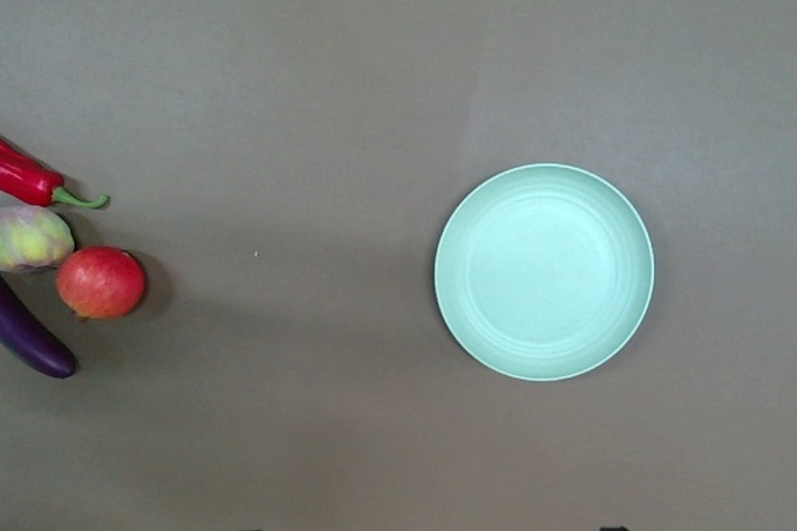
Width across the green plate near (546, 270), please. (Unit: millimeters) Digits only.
224
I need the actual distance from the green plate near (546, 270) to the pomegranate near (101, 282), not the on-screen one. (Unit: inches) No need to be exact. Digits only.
18
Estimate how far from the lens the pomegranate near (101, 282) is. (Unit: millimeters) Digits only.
575
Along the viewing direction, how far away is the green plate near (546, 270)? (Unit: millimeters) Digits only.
593
